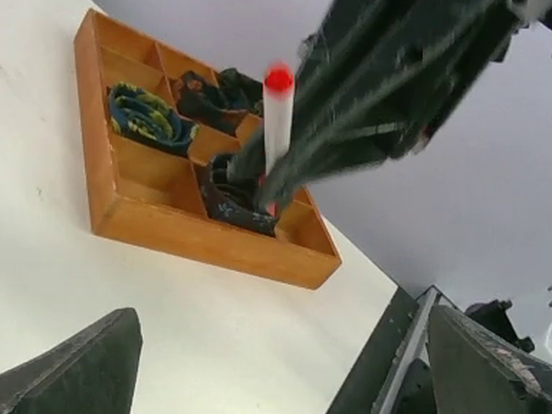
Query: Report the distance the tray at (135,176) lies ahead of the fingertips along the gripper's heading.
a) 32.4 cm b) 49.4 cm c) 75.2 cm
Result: a)
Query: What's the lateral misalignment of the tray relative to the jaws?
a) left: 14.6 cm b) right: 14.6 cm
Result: a)
